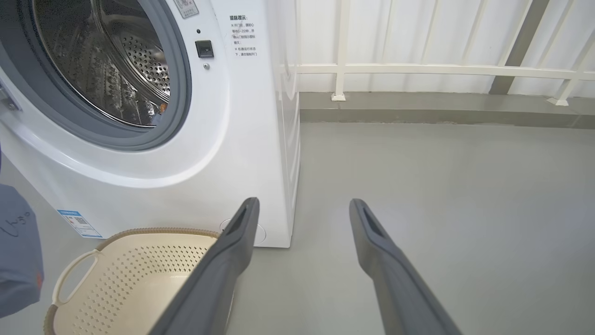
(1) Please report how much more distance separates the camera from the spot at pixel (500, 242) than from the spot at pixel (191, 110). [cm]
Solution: About 15.8 centimeters.
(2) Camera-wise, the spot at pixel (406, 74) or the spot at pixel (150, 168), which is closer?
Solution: The spot at pixel (150, 168).
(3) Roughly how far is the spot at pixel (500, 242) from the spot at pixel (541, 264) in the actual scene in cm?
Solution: About 8.2 centimeters.
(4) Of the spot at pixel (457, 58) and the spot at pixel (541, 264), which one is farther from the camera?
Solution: The spot at pixel (457, 58).
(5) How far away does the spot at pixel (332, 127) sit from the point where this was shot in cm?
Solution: About 100.1 centimeters.
